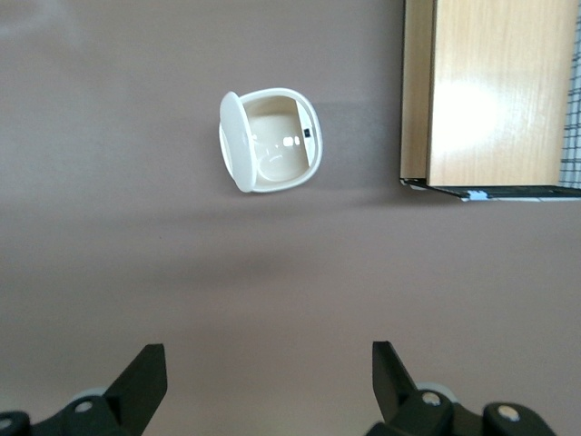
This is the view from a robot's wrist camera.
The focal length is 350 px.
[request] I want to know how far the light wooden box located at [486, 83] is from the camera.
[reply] 16.0 inches
